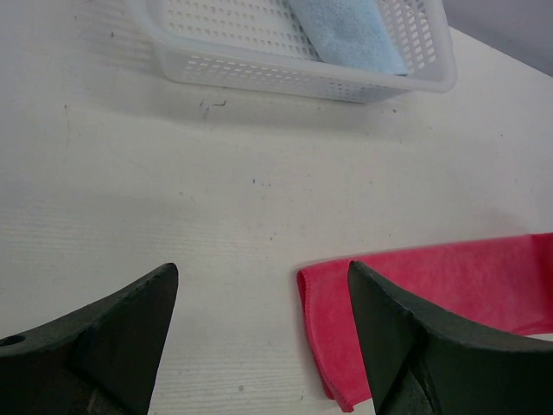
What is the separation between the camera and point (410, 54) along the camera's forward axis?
0.41m

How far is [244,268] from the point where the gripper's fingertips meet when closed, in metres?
0.19

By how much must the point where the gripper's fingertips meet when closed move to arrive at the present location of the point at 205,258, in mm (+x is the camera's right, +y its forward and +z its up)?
(-65, 171, -21)

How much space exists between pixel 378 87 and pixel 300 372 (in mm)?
311

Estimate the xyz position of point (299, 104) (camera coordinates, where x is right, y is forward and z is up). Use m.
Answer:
(0.021, 0.407, 0.128)

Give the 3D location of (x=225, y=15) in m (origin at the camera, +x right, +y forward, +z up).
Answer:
(-0.065, 0.384, 0.224)

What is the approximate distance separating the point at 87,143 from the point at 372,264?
31.6 cm

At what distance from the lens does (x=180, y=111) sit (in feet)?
1.11

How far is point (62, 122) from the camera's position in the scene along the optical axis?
292 millimetres

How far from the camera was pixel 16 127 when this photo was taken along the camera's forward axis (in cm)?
27.6

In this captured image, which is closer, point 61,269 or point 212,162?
point 61,269

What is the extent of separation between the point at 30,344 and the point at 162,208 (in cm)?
25.5

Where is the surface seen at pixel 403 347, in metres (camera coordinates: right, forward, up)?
(0.031, 0.086, -0.035)

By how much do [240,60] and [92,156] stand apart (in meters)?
0.15

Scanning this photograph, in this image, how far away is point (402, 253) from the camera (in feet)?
1.34

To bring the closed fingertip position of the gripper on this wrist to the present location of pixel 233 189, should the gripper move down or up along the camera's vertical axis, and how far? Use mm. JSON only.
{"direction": "up", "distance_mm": 46}

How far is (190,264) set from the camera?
0.31m

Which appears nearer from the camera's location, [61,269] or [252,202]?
[61,269]

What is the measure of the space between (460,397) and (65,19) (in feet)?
1.32

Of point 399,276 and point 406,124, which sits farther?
point 406,124

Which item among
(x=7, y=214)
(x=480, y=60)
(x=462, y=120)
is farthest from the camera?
(x=480, y=60)

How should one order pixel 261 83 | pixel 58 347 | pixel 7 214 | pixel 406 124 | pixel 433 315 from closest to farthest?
pixel 58 347 < pixel 433 315 < pixel 7 214 < pixel 261 83 < pixel 406 124

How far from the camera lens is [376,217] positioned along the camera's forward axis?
0.42m

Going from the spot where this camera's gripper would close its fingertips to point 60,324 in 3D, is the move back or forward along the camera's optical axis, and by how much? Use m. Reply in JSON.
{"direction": "back", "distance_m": 0.066}

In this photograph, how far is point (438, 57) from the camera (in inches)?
15.31

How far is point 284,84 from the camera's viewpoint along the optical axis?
0.35 meters

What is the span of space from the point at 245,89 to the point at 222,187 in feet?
0.40
